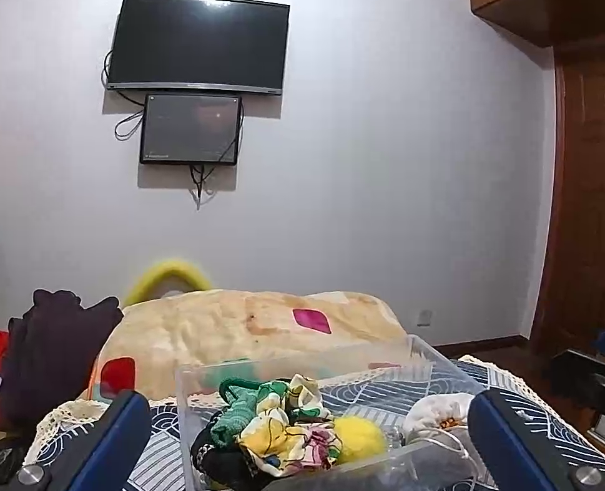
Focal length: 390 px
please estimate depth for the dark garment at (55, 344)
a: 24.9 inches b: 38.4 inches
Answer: a
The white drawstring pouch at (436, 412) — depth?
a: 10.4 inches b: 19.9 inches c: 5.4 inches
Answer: a
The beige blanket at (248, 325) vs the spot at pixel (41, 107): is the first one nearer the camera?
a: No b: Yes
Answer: b
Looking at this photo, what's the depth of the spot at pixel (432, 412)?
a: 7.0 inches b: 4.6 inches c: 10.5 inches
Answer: c
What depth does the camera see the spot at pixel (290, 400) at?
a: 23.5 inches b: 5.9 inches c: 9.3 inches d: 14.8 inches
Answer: c
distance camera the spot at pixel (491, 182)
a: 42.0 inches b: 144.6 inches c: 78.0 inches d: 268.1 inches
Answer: c
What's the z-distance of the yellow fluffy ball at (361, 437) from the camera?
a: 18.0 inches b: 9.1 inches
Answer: b
